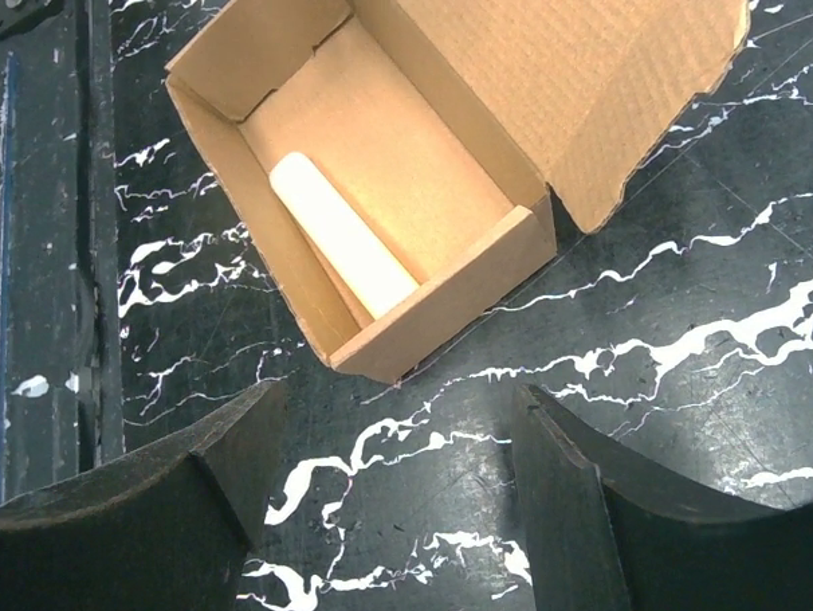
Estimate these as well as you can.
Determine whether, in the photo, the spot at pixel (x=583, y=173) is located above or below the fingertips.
Above.

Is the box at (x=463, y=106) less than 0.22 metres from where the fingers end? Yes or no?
Yes.

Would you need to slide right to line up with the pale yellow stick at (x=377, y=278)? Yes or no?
No.

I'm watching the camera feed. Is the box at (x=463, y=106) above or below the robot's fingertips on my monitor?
Above.

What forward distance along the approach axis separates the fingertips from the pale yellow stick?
Approximately 0.096 metres.

